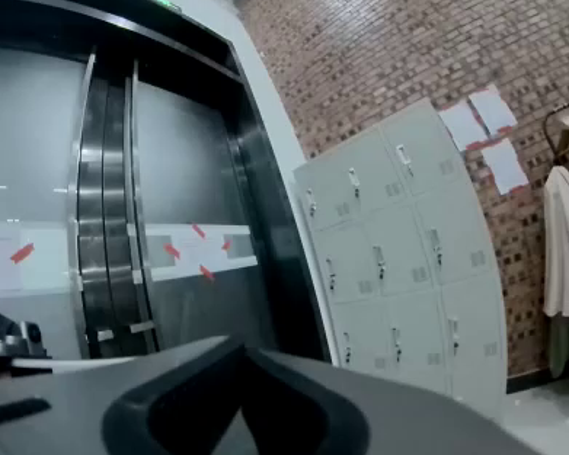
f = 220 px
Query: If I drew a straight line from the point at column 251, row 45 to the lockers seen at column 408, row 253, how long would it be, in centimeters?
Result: Best guess: 271.7 cm.
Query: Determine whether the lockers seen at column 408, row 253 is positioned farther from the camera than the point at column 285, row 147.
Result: no
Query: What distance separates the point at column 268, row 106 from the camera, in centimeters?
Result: Close to 173.1 cm.
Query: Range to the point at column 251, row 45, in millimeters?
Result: Roughly 2170 mm.
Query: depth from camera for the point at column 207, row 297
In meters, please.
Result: It's about 0.929 m away.
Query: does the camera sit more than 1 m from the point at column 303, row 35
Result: yes
